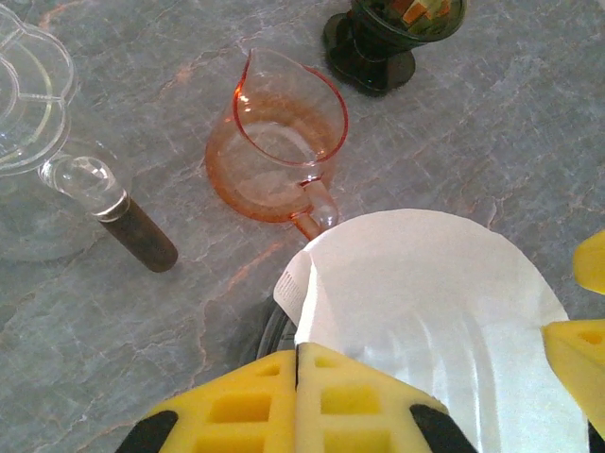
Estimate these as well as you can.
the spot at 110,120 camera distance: 0.29 meters
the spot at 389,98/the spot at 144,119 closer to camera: The spot at 144,119
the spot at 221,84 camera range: 0.32 meters
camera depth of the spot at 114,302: 0.26 meters
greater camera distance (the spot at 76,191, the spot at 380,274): The spot at 76,191
